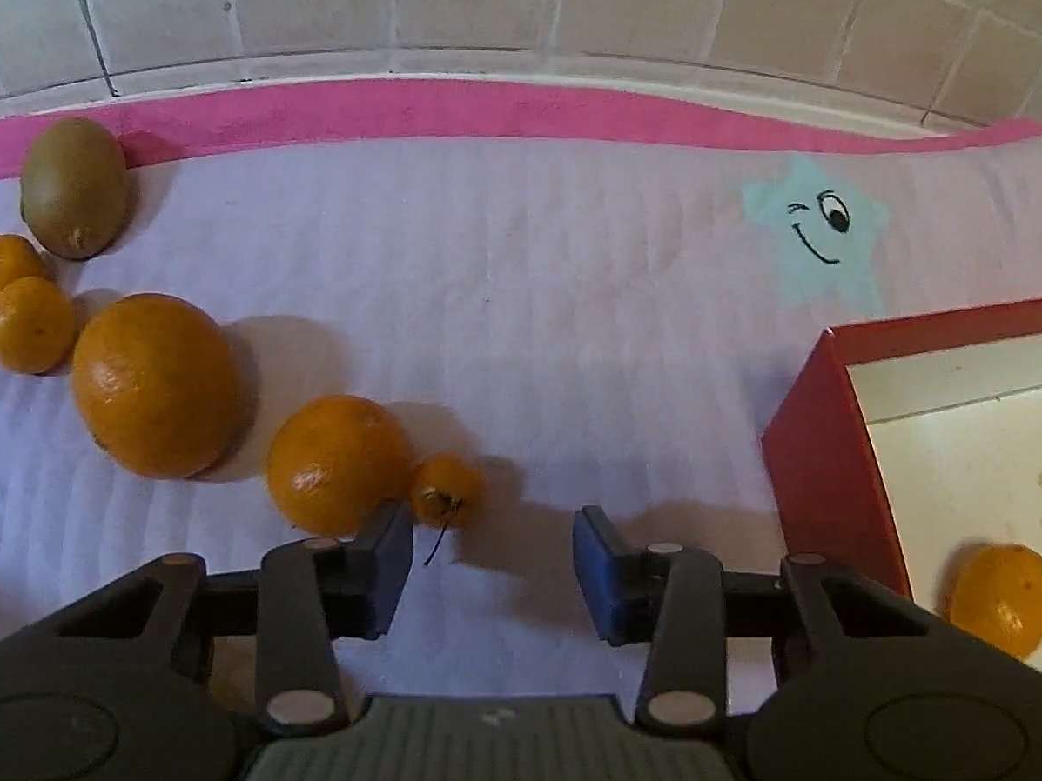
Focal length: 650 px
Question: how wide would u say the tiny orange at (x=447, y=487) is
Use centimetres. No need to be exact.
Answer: Close to 2 centimetres.

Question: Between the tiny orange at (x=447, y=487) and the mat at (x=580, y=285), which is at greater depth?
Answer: The more distant is the mat.

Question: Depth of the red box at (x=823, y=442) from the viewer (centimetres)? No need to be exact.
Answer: Its depth is about 16 centimetres.

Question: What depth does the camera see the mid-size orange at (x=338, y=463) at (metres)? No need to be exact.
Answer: I'd estimate 0.17 metres.

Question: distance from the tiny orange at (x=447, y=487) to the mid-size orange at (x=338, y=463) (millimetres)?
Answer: 30 millimetres or so.

